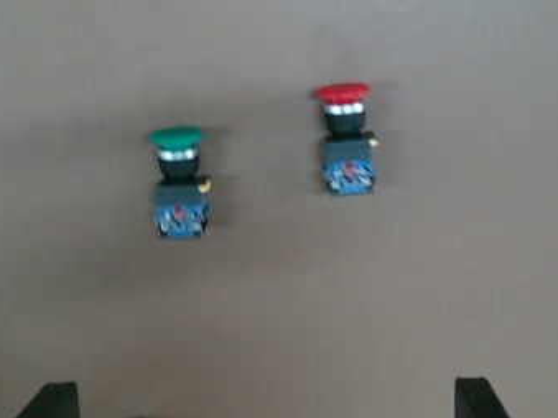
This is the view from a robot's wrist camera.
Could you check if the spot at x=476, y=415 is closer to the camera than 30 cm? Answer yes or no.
yes
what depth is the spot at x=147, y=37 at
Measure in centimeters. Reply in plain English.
Close to 46.5 cm.
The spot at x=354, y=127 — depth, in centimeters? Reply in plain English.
I'd say 45.4 cm.
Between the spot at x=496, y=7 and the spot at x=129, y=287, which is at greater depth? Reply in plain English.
I'd go with the spot at x=129, y=287.
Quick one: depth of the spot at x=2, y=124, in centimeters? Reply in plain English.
Around 48.7 cm.
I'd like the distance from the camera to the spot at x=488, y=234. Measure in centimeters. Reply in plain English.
49.2 cm from the camera.
